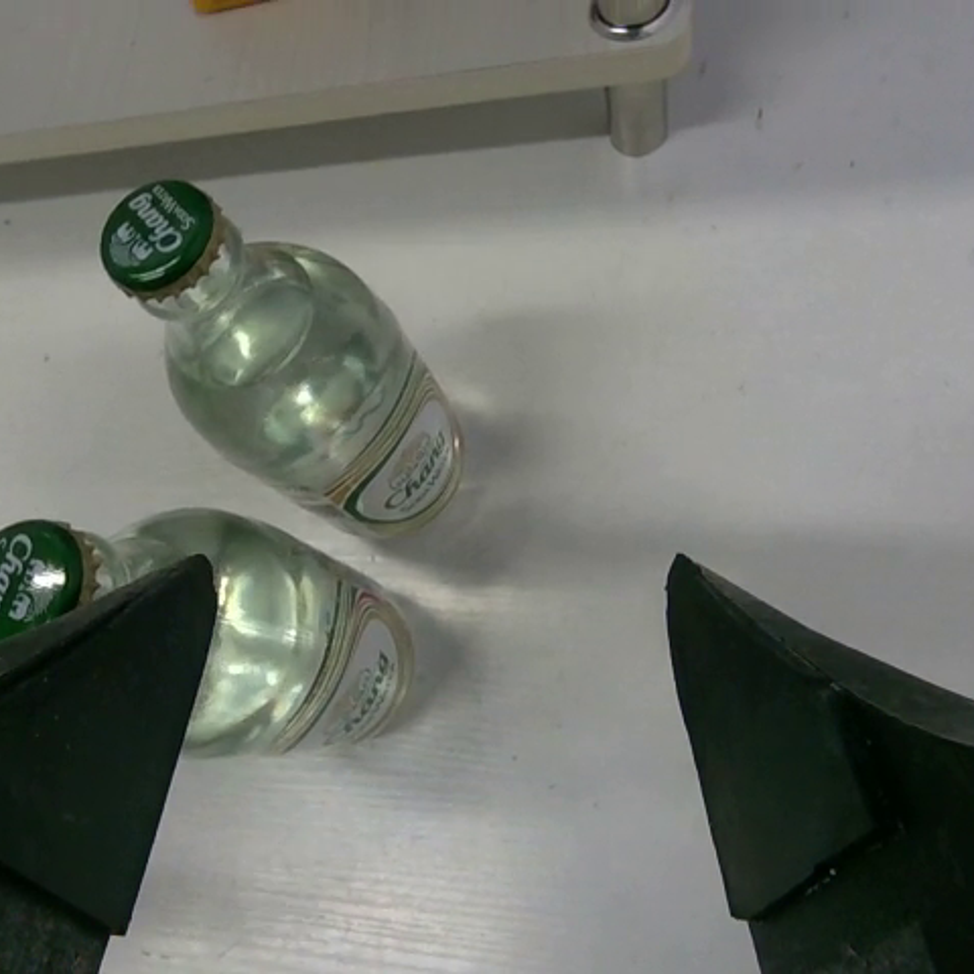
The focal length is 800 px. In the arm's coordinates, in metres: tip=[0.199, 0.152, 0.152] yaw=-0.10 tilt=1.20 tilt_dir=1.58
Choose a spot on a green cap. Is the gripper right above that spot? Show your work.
Green cap: at (27, 577)
Where the gripper would land: (563, 655)
Offset right in the image ≈ -0.073 m
Offset up in the image ≈ 0.001 m
Image right, in the arm's axes = (cos(yaw), sin(yaw)) = (cos(-0.10), sin(-0.10)) = (0.995, -0.100)
Image up, in the arm's axes = (-sin(yaw), cos(yaw)) = (0.100, 0.995)
Move = offset right × image right + offset up × image up = -0.073 × (0.995, -0.100) + 0.001 × (0.100, 0.995) = (-0.073, 0.008) m
Goal = tip + move = (0.199, 0.152) + (-0.073, 0.008) = (0.126, 0.160) m
Distance to move = √((-0.073)² + 0.008²) = 0.073 m
Lined up (within 0.02 m)? 0.073 ≥ 0.02, so no
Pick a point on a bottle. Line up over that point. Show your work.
Bottle: at (297, 374)
Where the gripper would land: (563, 655)
Offset right in the image ≈ -0.044 m
Offset up in the image ≈ 0.058 m
Image right, in the arm's axes = (cos(yaw), sin(yaw)) = (cos(-0.10), sin(-0.10)) = (0.995, -0.100)
Image up, in the arm's axes = (-sin(yaw), cos(yaw)) = (0.100, 0.995)
Move = offset right × image right + offset up × image up = -0.044 × (0.995, -0.100) + 0.058 × (0.100, 0.995) = (-0.038, 0.062) m
Goal = tip + move = (0.199, 0.152) + (-0.038, 0.062) = (0.161, 0.214) m
Distance to move = √((-0.038)² + 0.062²) = 0.073 m
Already lined up (within 0.02 m)? 0.073 ≥ 0.02, so no
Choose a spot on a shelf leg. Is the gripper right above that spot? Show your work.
Shelf leg: at (636, 106)
Where the gripper would land: (563, 655)
Offset right in the image ≈ 0.041 m
Offset up in the image ≈ 0.210 m
Image right, in the arm's axes = (cos(yaw), sin(yaw)) = (cos(-0.10), sin(-0.10)) = (0.995, -0.100)
Image up, in the arm's axes = (-sin(yaw), cos(yaw)) = (0.100, 0.995)
Move = offset right × image right + offset up × image up = 0.041 × (0.995, -0.100) + 0.210 × (0.100, 0.995) = (0.062, 0.205) m
Goal = tip + move = (0.199, 0.152) + (0.062, 0.205) = (0.261, 0.357) m
Distance to move = √(0.062² + 0.205²) = 0.214 m
Lined up (within 0.02 m)? 0.214 ≥ 0.02, so no
